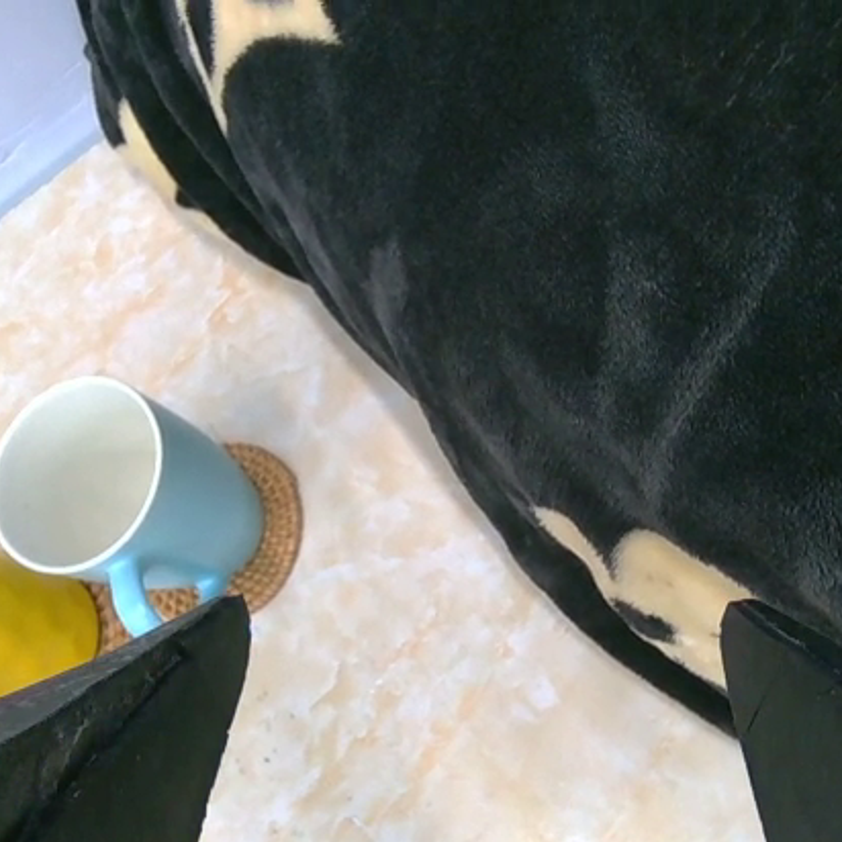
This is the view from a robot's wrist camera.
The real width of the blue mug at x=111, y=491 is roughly 8 centimetres.
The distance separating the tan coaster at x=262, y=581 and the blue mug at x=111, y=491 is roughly 8 centimetres.
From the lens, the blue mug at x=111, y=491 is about 38 centimetres away.
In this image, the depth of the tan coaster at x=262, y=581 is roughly 41 centimetres.
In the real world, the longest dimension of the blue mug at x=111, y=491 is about 11 centimetres.
